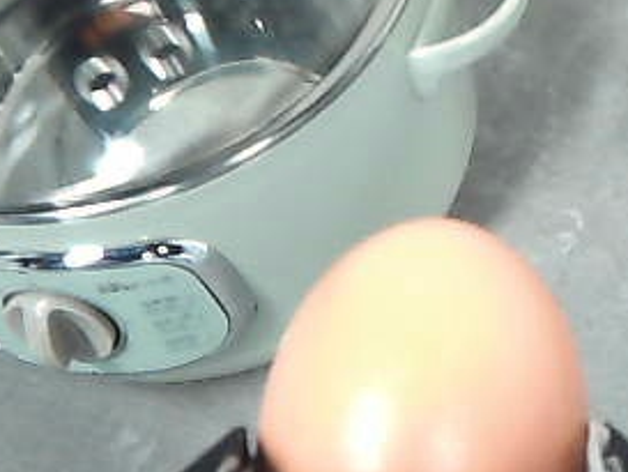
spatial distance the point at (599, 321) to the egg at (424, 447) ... 32.6 cm
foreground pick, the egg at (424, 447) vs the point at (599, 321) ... The egg at (424, 447)
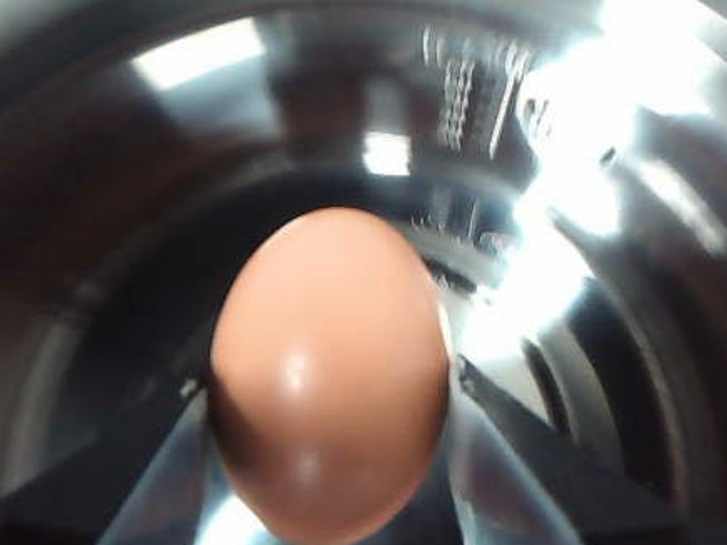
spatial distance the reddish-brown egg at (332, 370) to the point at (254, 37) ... 10.6 cm
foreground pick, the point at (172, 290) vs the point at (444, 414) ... The point at (444, 414)
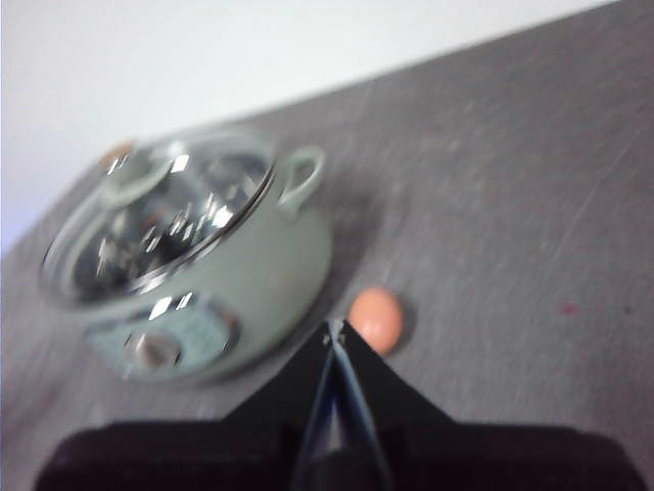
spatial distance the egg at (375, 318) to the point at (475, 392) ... 8.8 cm
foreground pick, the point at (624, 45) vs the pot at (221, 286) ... The pot at (221, 286)
